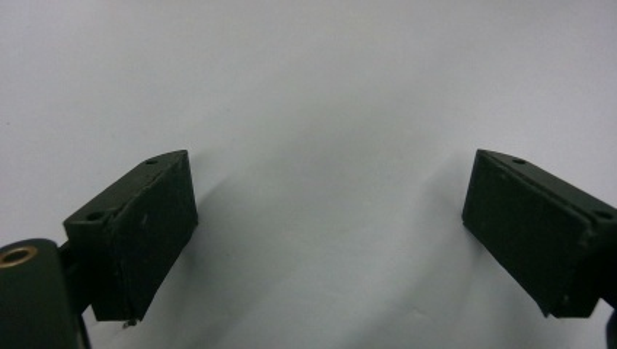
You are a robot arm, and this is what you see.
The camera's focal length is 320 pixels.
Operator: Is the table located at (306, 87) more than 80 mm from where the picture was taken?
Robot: yes
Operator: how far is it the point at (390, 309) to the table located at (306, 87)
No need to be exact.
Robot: In the real scene, the point at (390, 309) and the table located at (306, 87) are separated by 82 mm, point to point.
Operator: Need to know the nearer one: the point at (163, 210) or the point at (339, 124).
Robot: Between the point at (163, 210) and the point at (339, 124), the lens is nearest to the point at (163, 210).
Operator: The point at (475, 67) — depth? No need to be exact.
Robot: Judging by eye, the point at (475, 67) is 126 mm from the camera.
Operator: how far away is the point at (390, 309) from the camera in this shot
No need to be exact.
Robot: In this image, the depth of the point at (390, 309) is roughly 91 mm.
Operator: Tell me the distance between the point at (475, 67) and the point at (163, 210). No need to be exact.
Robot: Measured point to point, the point at (475, 67) and the point at (163, 210) are 124 mm apart.
